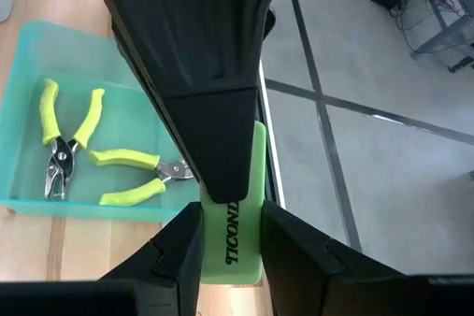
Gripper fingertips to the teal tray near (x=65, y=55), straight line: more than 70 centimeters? no
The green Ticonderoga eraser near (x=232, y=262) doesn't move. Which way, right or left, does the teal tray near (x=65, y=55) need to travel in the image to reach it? right
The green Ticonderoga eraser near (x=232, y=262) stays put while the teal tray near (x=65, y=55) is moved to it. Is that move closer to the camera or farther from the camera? closer
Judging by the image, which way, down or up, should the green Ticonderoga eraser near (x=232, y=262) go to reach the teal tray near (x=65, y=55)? up
